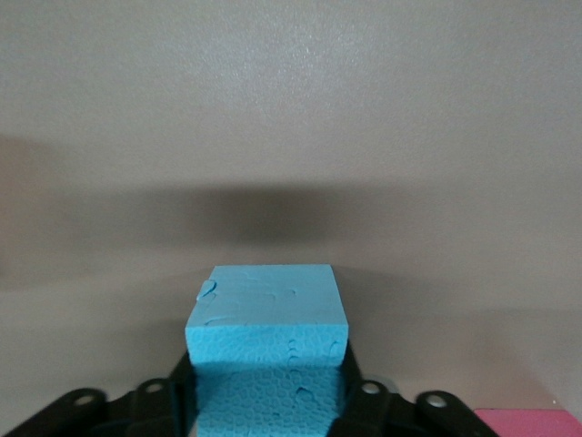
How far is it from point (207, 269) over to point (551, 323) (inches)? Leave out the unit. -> 7.7
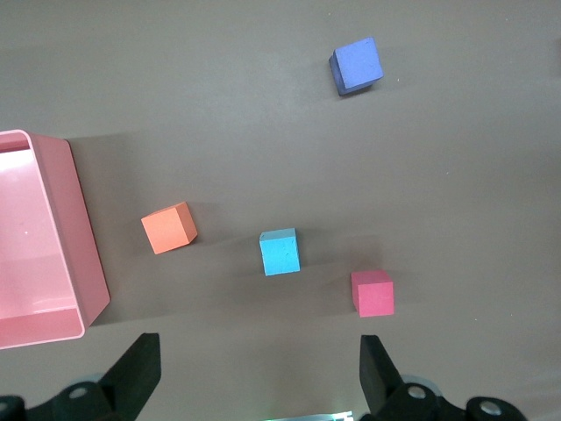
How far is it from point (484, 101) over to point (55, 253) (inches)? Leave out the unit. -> 31.1
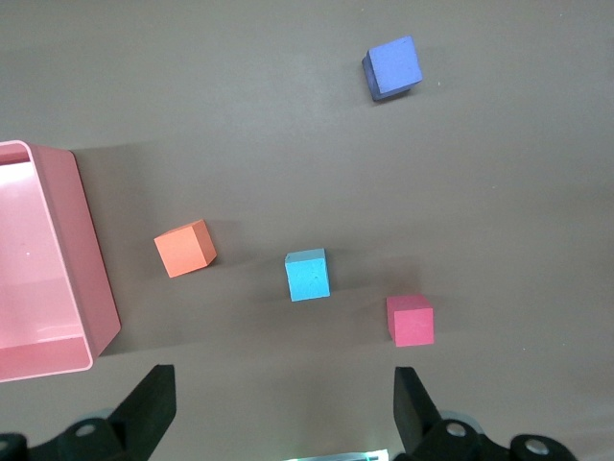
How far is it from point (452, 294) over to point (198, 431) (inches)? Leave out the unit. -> 20.1
